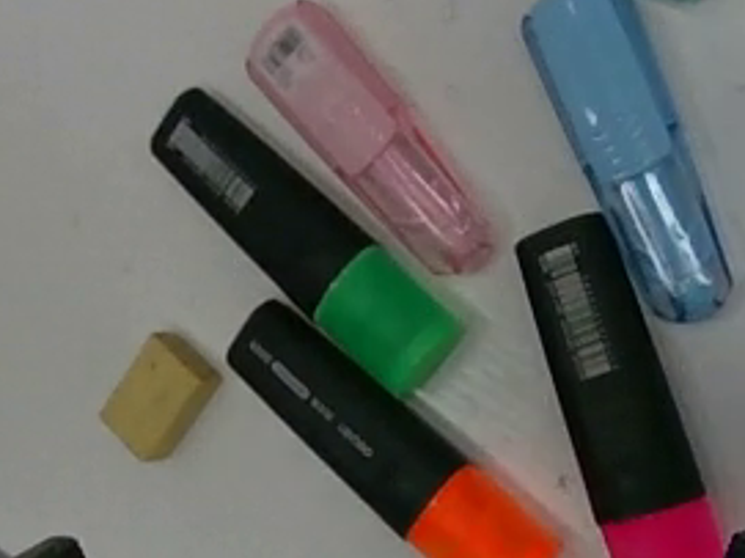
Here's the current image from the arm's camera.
How far is the tan eraser at 160,397 away from the green highlighter at 306,237?
(A) 6.6 centimetres
(B) 11.6 centimetres
Answer: (A) 6.6 centimetres
Can you estimate how wide the tan eraser at 160,397 actually is?
(A) 7.7 centimetres
(B) 2.4 centimetres
(C) 1.3 centimetres
(D) 4.3 centimetres
Answer: (B) 2.4 centimetres
The tan eraser at 160,397 is how far from the camera?
(A) 30.9 centimetres
(B) 89.3 centimetres
(C) 62.7 centimetres
(D) 44.0 centimetres
Answer: (A) 30.9 centimetres
Estimate the distance from the camera to the green highlighter at 306,237.
(A) 28.3 centimetres
(B) 17.5 centimetres
(C) 45.5 centimetres
Answer: (A) 28.3 centimetres
Please tell me how long the tan eraser at 160,397 is.
(A) 2.3 centimetres
(B) 3.5 centimetres
Answer: (B) 3.5 centimetres
